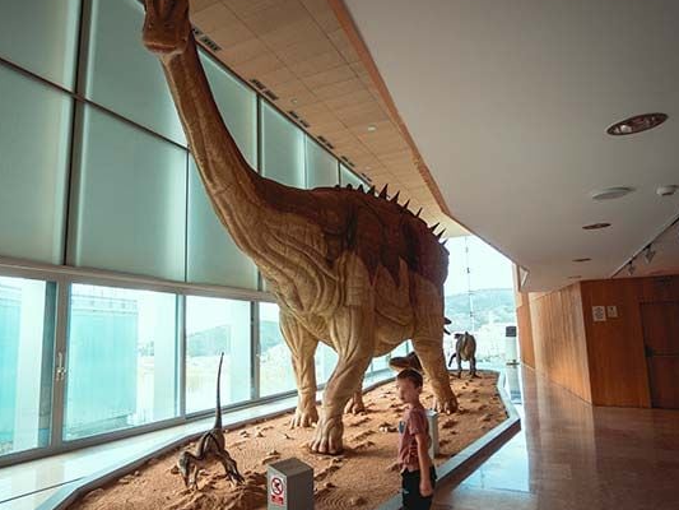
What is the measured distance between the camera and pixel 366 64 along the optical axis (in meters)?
2.06

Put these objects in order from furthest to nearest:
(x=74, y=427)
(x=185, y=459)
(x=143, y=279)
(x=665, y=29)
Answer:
(x=143, y=279) > (x=74, y=427) > (x=185, y=459) > (x=665, y=29)

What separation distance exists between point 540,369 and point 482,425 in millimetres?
10304

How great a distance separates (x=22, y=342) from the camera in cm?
465

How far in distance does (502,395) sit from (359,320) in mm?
5271

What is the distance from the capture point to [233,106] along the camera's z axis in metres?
8.68

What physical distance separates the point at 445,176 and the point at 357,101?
20.7ft

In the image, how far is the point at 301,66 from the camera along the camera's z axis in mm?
7975

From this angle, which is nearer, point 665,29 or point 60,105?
point 665,29

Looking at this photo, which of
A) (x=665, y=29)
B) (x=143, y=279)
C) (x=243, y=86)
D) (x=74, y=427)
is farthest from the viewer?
(x=243, y=86)

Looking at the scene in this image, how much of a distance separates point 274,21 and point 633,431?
277 inches

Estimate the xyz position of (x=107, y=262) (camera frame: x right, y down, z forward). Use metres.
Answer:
(-2.83, 0.08, 5.54)

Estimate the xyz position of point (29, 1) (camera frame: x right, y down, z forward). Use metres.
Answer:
(-3.47, -2.84, 5.00)

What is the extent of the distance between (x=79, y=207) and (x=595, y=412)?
808 cm

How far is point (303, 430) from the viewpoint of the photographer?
5.28 m

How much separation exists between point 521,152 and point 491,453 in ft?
10.3

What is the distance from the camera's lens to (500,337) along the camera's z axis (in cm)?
2209

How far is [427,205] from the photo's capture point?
55.2ft

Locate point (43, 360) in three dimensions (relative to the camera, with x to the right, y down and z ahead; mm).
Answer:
(-3180, 1130, 4768)

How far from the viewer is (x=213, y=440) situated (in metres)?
3.17

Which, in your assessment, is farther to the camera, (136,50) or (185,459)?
(136,50)

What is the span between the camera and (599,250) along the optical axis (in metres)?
6.42
